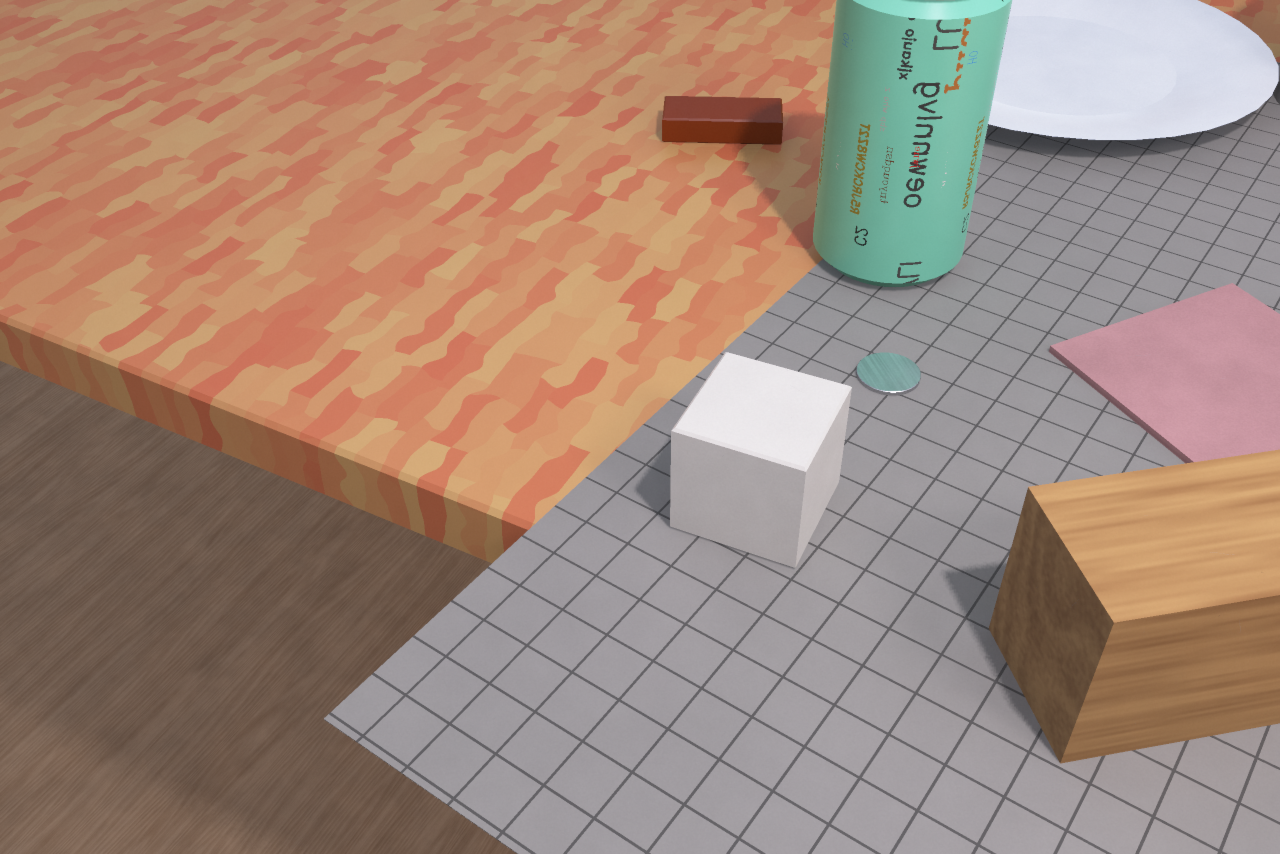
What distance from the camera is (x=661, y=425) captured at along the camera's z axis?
0.45m

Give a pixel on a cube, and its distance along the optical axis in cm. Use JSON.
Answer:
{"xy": [758, 457], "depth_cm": 37.2}

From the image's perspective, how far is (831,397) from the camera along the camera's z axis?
0.39m

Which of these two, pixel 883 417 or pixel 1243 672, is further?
pixel 883 417

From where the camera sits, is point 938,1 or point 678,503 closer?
point 678,503

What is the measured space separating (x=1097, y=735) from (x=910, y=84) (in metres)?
0.24

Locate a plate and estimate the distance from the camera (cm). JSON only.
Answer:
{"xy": [1127, 69], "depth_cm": 66.7}

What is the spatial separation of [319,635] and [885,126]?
1.20 m

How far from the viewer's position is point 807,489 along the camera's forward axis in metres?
0.38

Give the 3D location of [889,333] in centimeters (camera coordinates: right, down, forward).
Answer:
(10.1, -3.8, 49.3)

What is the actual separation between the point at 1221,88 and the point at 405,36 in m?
0.45

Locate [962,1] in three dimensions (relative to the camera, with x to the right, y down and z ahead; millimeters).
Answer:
(116, -153, 436)

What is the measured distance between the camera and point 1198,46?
675 mm

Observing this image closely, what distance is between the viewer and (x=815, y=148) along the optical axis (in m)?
0.61

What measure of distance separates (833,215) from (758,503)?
0.17 m

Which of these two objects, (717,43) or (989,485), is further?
(717,43)

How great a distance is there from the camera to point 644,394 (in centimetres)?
46.5

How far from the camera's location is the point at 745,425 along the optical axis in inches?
15.05

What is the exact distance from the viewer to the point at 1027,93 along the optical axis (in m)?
0.65
